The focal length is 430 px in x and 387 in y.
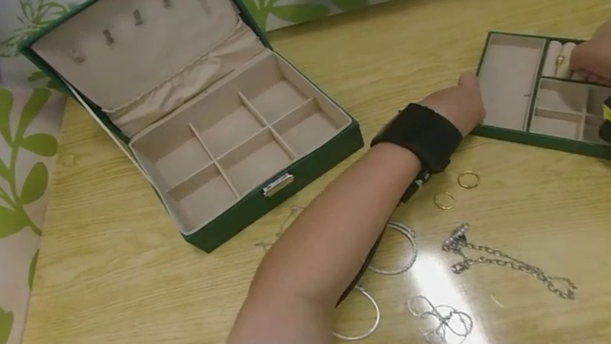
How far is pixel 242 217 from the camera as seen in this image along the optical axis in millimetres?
471

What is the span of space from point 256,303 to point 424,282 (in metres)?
0.193

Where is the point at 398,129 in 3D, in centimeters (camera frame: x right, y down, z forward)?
(8.4, -4.3, 38.9)

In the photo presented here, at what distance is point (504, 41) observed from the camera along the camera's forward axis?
530mm

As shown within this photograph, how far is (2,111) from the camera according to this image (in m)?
0.538

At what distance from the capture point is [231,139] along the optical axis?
0.554 meters

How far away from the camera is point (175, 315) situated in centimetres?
47.1

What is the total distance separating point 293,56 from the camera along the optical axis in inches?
23.57

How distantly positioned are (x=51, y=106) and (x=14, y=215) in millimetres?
214

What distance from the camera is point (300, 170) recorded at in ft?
1.525

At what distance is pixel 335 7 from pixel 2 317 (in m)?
0.570

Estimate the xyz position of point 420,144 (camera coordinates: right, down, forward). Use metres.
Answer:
(0.101, -0.027, 0.380)

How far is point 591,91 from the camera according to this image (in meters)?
0.464

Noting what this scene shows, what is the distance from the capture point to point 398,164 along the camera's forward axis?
14.58 inches

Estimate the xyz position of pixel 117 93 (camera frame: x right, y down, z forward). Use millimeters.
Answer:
(-224, -105, 506)

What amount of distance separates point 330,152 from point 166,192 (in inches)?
8.17
